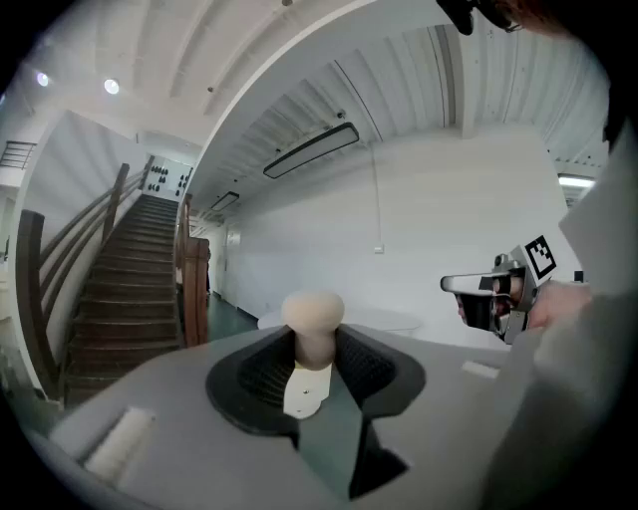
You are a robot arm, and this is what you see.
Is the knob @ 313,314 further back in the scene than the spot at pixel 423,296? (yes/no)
No.

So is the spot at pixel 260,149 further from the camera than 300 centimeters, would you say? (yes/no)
No.

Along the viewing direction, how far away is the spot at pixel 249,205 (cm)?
About 321.0 centimeters.

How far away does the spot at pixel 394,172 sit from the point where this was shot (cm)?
About 138.7 centimeters.

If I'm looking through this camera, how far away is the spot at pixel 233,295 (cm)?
About 328.7 centimeters.

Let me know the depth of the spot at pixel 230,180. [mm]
About 2434 millimeters.

